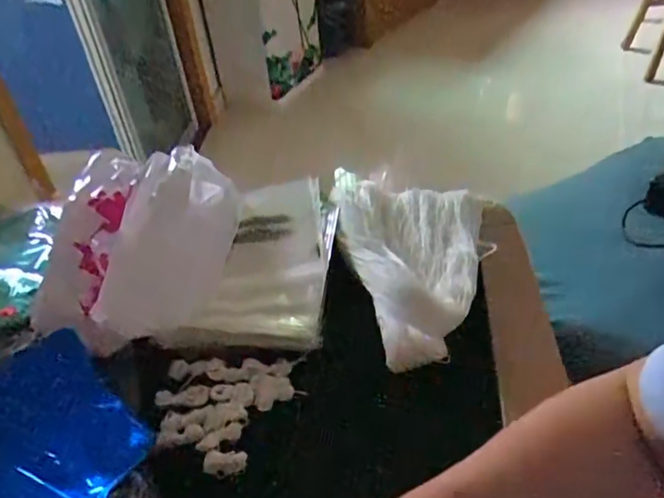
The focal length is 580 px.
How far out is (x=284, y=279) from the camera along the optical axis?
0.539m

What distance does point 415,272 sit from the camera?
532mm

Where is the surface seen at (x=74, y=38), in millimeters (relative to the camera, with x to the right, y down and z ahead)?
(-951, -778, 2121)

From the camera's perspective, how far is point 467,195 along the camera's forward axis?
644 millimetres

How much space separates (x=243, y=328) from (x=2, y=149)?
123.4cm

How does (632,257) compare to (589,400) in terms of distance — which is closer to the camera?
(589,400)

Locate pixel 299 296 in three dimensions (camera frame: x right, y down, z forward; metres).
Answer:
(-0.029, 0.042, 0.514)

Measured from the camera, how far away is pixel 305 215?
1.987ft

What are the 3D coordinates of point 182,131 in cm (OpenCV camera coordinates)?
(-65.3, -51.6, 251.4)

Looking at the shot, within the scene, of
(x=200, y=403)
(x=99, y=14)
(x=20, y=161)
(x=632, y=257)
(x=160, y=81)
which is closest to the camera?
(x=200, y=403)

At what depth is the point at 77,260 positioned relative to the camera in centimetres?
53.1

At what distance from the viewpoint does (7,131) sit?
55.38 inches

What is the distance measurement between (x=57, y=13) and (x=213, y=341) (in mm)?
2016

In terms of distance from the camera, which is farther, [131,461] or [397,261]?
[397,261]

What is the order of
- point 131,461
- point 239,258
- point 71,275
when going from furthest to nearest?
point 239,258
point 71,275
point 131,461

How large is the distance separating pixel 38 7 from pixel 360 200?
6.483 ft

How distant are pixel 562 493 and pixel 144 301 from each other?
0.348m

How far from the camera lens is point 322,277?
52.7 cm

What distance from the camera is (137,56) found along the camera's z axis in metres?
2.221

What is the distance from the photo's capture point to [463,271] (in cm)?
53.3

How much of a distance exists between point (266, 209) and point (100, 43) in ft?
5.928

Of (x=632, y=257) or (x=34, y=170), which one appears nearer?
(x=632, y=257)

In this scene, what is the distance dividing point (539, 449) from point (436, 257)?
24.0 cm
